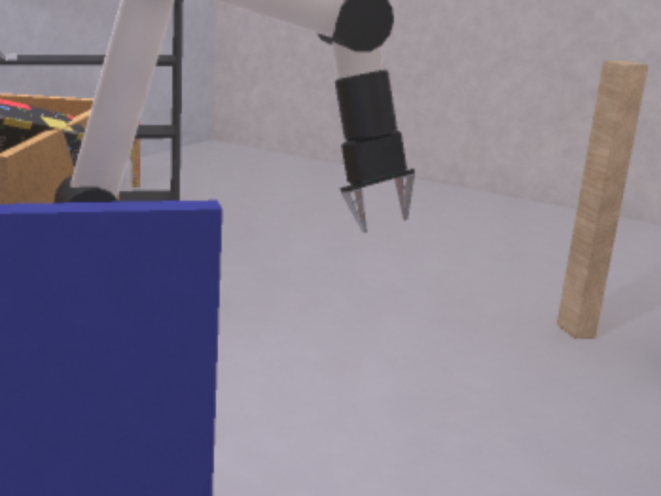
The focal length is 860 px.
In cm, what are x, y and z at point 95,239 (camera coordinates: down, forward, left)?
(-0.5, 51.1, 14.2)

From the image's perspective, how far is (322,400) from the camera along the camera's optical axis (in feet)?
7.538

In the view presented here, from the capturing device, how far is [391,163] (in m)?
1.145

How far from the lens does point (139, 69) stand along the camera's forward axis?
0.937 metres

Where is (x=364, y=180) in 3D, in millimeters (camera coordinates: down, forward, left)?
(-85, 1117, -41)

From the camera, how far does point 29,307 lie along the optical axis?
514mm

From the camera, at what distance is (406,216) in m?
1.183

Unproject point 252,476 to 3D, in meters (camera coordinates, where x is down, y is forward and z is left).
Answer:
(0.512, 1.937, 0.174)

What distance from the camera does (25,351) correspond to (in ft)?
1.714

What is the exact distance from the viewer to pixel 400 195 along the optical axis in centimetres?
118.0

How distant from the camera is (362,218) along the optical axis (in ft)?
3.725

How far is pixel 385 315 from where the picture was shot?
112.98 inches
